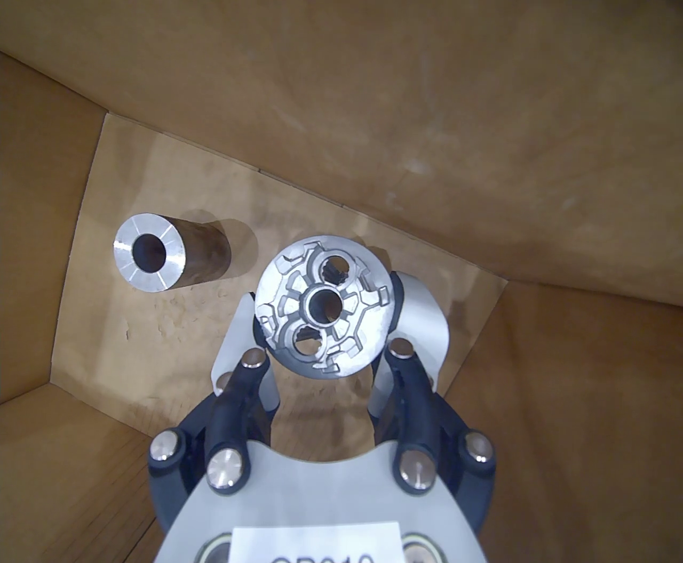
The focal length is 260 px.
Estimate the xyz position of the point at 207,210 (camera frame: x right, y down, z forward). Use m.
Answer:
(-0.083, -0.047, 0.167)

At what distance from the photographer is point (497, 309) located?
159 mm

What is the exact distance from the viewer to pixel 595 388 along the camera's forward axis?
0.296ft

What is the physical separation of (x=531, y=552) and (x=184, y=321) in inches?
8.53

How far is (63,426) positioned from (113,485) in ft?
0.206

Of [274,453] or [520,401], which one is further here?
[520,401]

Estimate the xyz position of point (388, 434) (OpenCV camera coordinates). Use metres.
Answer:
(0.016, 0.043, 0.073)

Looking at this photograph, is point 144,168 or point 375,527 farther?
point 144,168

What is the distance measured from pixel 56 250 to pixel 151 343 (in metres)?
0.092

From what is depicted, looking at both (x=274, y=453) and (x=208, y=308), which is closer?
(x=274, y=453)

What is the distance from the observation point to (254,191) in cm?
16.3

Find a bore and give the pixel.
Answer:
(160,255)

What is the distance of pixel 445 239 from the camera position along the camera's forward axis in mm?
134

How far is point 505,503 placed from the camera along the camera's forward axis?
4.28 inches

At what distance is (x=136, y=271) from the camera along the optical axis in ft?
0.409

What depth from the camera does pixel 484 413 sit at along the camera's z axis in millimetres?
146

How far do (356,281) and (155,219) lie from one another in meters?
0.101

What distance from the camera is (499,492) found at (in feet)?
0.375
